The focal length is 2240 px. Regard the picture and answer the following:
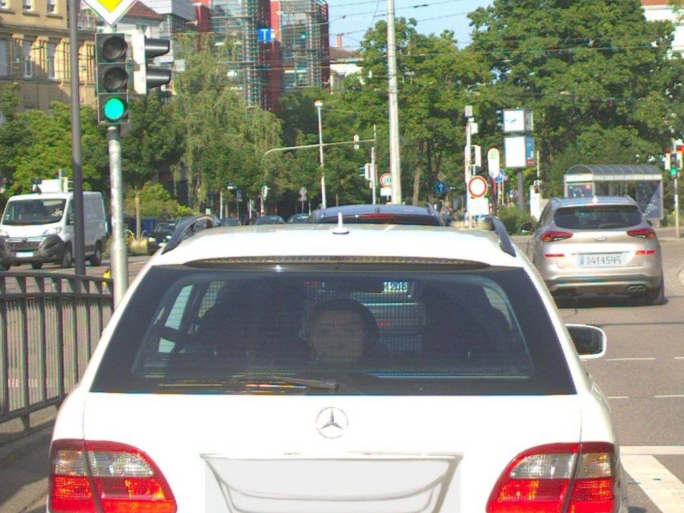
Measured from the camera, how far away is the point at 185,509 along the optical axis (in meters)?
5.99

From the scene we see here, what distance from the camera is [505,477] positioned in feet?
19.6

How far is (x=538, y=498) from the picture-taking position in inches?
235

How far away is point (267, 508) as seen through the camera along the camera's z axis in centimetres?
620

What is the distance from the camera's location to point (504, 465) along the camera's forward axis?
235 inches

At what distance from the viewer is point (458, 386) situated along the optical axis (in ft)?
22.5

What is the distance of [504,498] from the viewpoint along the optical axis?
595cm

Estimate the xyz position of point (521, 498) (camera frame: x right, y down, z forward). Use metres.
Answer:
(0.48, 0.64, 5.95)

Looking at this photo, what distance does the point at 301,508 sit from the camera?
6.11 meters

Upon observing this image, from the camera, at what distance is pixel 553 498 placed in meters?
6.02
